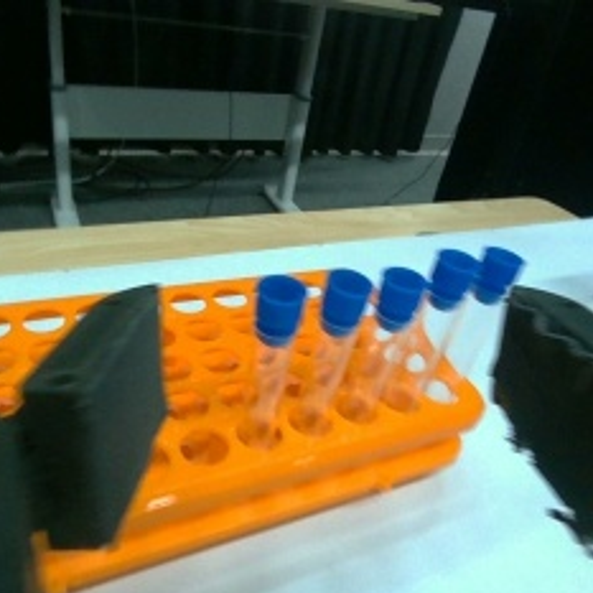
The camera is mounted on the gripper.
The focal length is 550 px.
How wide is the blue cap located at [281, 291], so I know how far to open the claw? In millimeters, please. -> Roughly 14 mm
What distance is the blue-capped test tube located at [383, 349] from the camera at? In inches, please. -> Roughly 8.0 in
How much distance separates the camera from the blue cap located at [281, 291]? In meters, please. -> Roughly 0.179 m
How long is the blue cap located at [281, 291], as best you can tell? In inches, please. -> Roughly 0.9 in
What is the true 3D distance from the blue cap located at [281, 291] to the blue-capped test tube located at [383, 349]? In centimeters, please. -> Roughly 5.0 cm
